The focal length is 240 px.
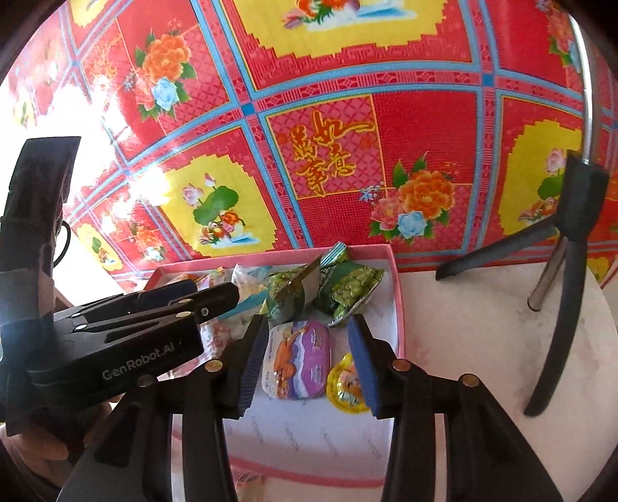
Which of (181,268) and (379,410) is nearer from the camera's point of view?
(379,410)

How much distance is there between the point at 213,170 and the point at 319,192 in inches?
3.28

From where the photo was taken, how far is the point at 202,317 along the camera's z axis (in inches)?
4.94

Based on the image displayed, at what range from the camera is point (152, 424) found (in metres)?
0.045

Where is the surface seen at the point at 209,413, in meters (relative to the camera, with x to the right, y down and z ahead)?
(-0.029, 0.044, 0.052)

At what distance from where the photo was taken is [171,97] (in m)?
0.116

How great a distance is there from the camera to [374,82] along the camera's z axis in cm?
10.0

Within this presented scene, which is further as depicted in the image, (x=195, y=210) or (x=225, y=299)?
(x=195, y=210)

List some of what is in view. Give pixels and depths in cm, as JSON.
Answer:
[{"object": "purple packet", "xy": [299, 361], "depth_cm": 14.9}]

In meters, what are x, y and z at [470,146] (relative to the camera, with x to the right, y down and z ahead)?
(0.100, -0.070, 0.111)

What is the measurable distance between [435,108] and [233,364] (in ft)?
0.529

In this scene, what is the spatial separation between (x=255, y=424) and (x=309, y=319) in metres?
0.092

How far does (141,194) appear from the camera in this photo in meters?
0.189

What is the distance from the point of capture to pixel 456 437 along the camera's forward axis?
0.046m

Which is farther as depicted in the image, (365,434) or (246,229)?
(246,229)

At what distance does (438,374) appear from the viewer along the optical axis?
0.131m

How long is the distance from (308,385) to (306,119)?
165 millimetres

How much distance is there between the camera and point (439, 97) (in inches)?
3.77
